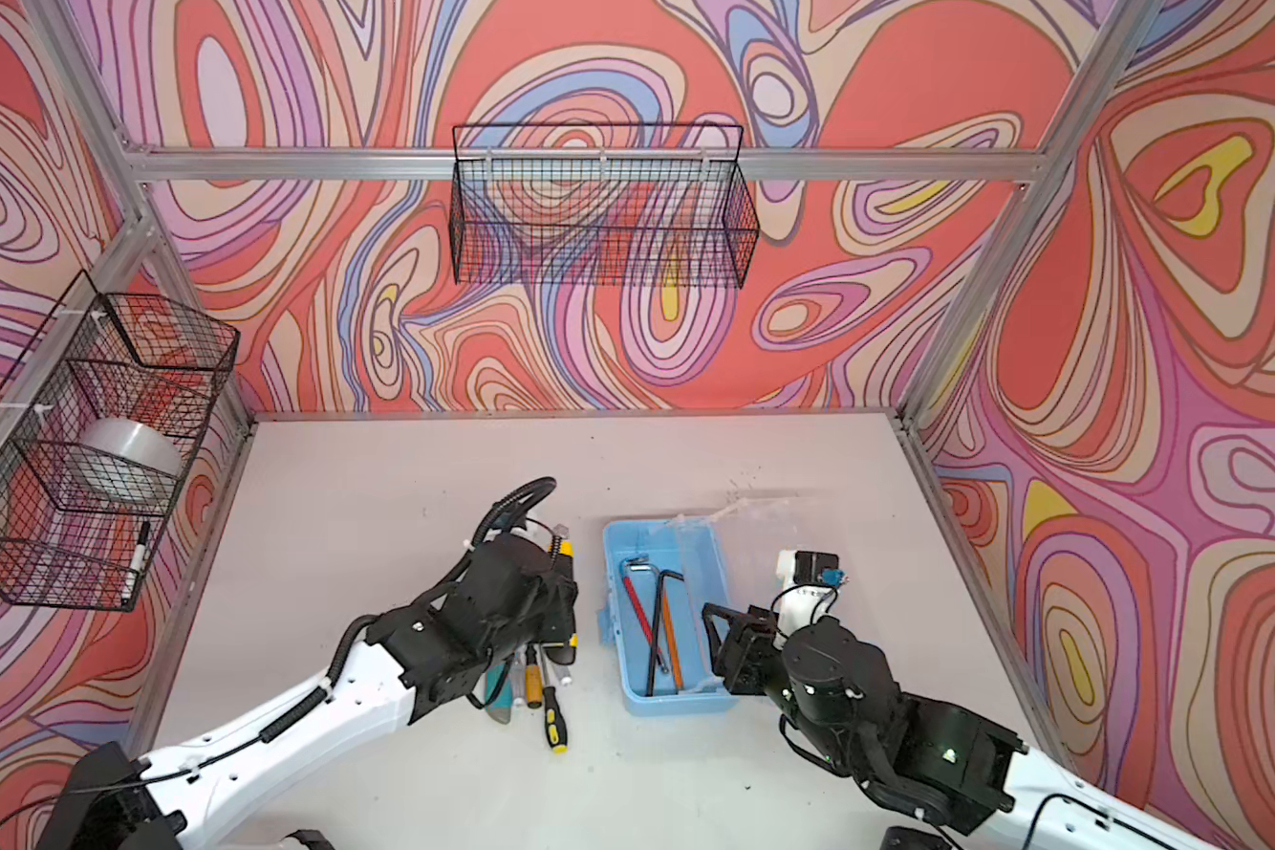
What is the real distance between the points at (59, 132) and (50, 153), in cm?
3.8
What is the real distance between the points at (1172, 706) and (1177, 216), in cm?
52.5
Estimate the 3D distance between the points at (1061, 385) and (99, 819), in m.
1.120
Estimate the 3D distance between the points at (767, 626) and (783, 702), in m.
0.069
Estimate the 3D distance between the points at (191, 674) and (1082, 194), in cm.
131.5
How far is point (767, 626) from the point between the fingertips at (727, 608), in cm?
9.2
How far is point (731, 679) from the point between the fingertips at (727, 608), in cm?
10.9
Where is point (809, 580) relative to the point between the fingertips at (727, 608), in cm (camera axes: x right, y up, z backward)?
4.2, 4.6, 11.8
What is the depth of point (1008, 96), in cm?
89.0
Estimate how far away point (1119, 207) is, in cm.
82.6
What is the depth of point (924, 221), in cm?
101.8
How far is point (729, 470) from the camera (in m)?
1.156
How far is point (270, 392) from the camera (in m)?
1.241
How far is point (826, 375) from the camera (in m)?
1.240
